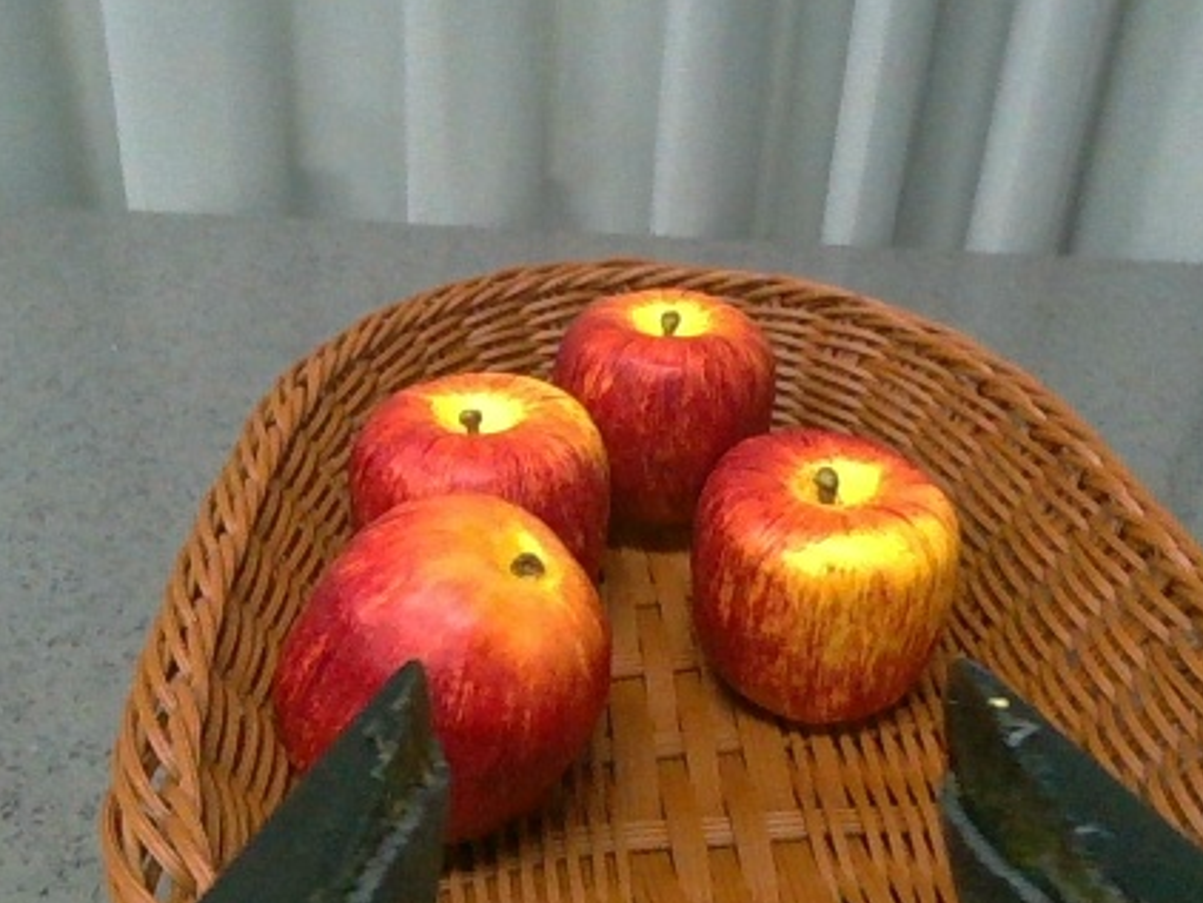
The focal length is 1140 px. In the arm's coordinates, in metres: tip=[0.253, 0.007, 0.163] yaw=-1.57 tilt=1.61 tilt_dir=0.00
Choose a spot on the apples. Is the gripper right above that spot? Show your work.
Apples: at (822, 571)
Spot straight below the gripper: below the image
Gap right in the image: about 0.056 m
Gap up in the image: about 0.145 m
Image right, in the arm's axes = (cos(yaw), sin(yaw)) = (cos(-1.57), sin(-1.57)) = (0.001, -1.000)
Image up, in the arm's axes = (-sin(yaw), cos(yaw)) = (1.000, 0.001)
Move = gap right * image right + gap up * image up = 0.056 * (0.001, -1.000) + 0.145 * (1.000, 0.001) = (0.145, -0.056) m
New position = tip + move = (0.253, 0.007) + (0.145, -0.056) = (0.398, -0.049) m
Length of the move = sqrt(0.145^2 + (-0.056)^2) = 0.155 m
Lined up (within 0.02 m)? 0.155 >= 0.02, so no
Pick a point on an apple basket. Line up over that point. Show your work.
Apple basket: at (1136, 591)
Spot straight below the gripper: below the image
Gap right in the image: about 0.137 m
Gap up in the image: about 0.151 m
Image right, in the arm's axes = (cos(yaw), sin(yaw)) = (cos(-1.57), sin(-1.57)) = (0.001, -1.000)
Image up, in the arm's axes = (-sin(yaw), cos(yaw)) = (1.000, 0.001)
Move = gap right * image right + gap up * image up = 0.137 * (0.001, -1.000) + 0.151 * (1.000, 0.001) = (0.151, -0.137) m
New position = tip + move = (0.253, 0.007) + (0.151, -0.137) = (0.404, -0.130) m
Length of the move = sqrt(0.151^2 + (-0.137)^2) = 0.204 m
Lined up before moving (within 0.02 m)? 0.204 >= 0.02, so no
